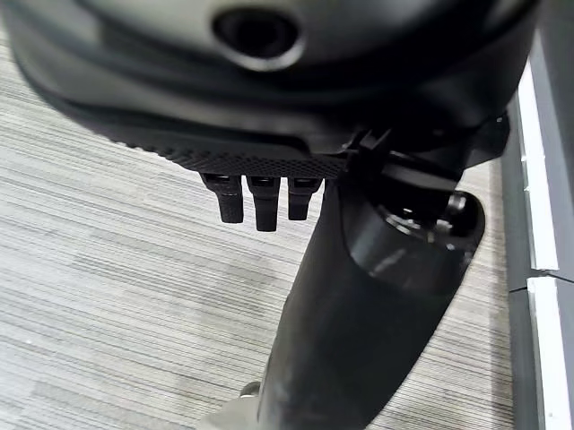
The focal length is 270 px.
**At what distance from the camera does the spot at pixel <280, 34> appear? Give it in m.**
0.048 m

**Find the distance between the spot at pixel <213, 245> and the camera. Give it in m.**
0.589 m

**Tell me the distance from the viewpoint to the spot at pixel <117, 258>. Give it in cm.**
56.1 cm

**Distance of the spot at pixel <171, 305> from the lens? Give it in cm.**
53.9 cm

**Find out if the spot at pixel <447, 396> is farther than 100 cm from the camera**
No

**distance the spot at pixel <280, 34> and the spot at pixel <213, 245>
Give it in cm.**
57.8 cm

